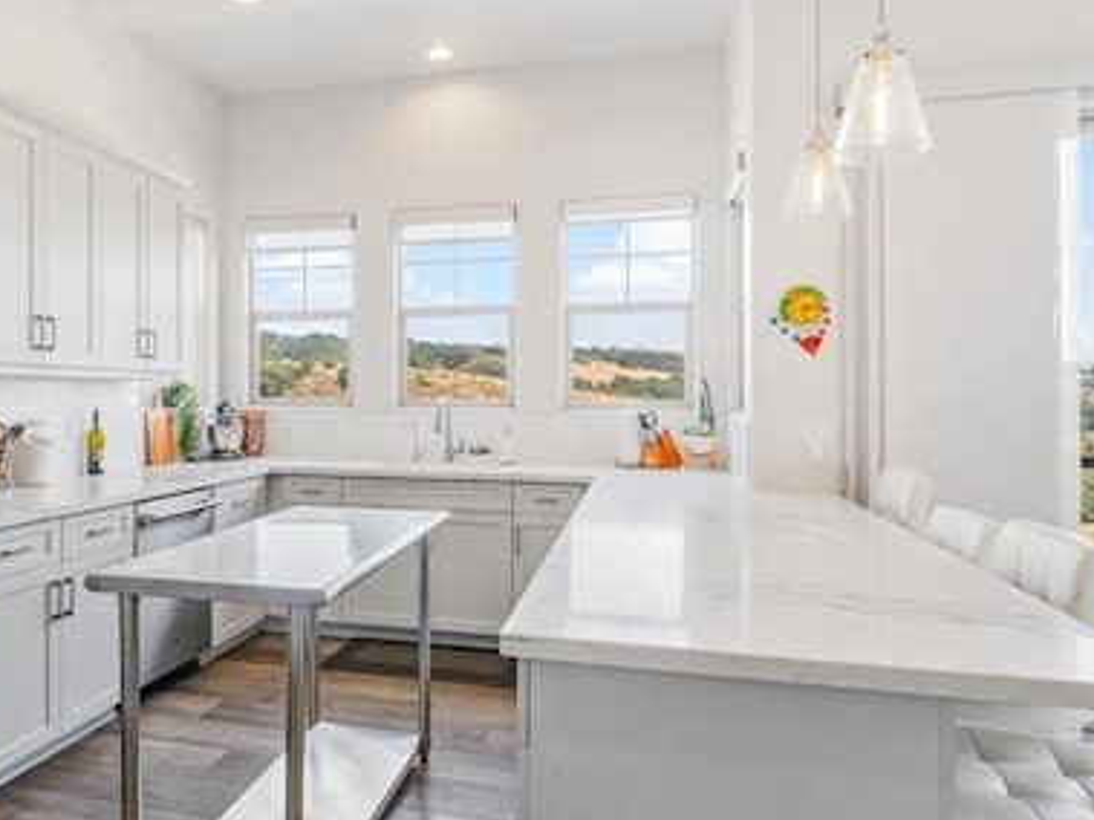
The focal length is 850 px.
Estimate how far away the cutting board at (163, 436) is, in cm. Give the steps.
Opposite edges: (160, 405), (162, 466)
Real size ≈ 32.5 cm
Size in pixels = √((162 − 160)² + (466 − 405)²) = 61 px
Distance from the camera = focal length × real size ÷ size in pixels = 850 × 32.5 ÷ 61 = 452.9 cm
